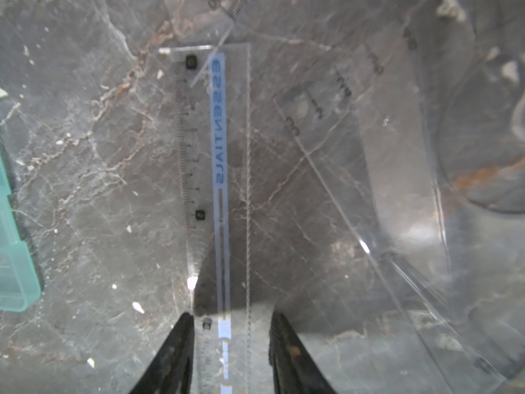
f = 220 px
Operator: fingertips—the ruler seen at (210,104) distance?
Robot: approximately 0.083 m
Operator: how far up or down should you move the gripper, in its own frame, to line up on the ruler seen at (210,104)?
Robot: up: 0.080 m
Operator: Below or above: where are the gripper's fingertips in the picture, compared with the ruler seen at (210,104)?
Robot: below
